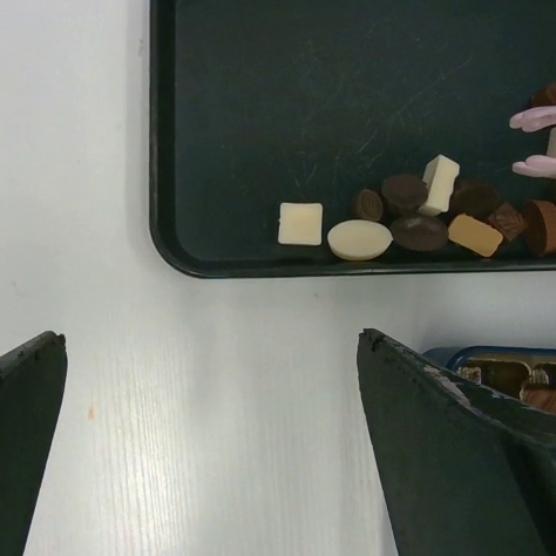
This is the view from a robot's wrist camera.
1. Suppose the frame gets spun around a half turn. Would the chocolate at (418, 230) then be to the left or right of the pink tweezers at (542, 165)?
right
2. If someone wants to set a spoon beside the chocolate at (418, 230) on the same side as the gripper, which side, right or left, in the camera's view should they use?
left
